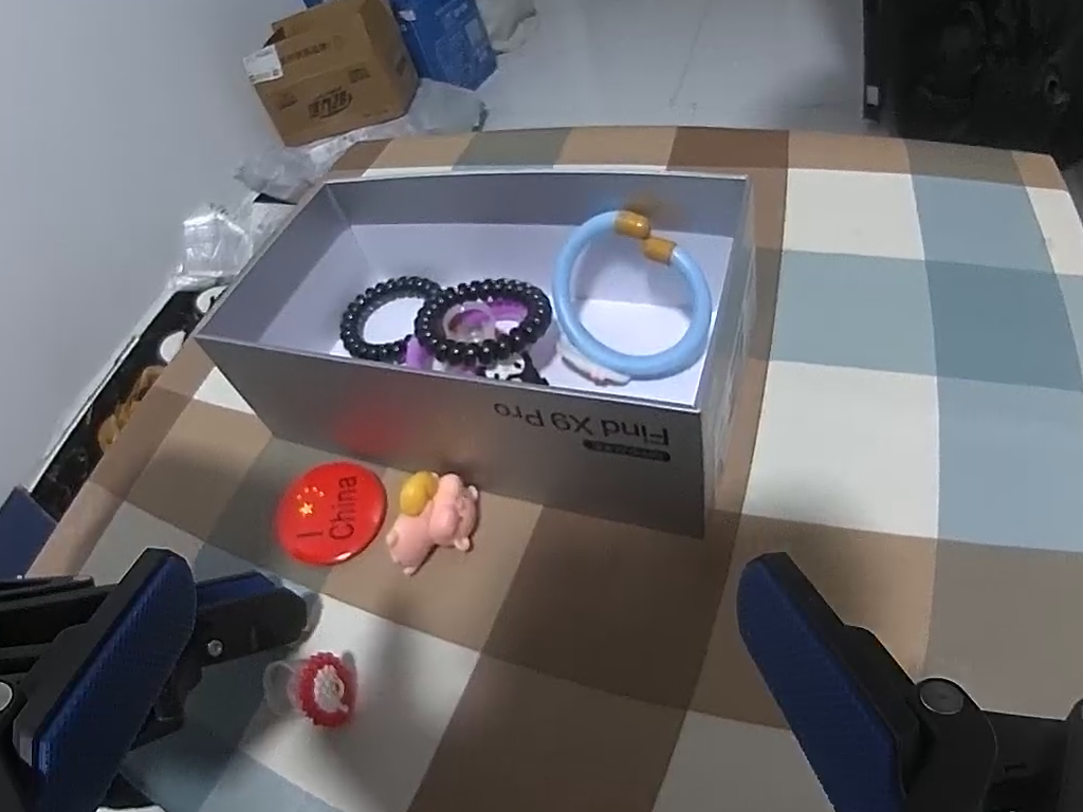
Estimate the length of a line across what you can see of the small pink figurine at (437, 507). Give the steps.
Real size ≈ 3.0 cm
Edge pixels: (422, 562), (448, 474)
Size in pixels = sqrt((448 - 422)^2 + (562 - 474)^2) = 92 px
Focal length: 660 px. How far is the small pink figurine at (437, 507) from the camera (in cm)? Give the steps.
Distance from the camera = focal length * real size / size in pixels = 660 * 3.0 / 92 = 21.5 cm
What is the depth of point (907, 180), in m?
0.250
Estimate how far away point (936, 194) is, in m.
0.239
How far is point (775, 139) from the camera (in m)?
0.301
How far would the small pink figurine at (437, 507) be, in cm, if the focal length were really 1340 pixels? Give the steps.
Distance from the camera = focal length * real size / size in pixels = 1340 * 3.0 / 92 = 43.7 cm
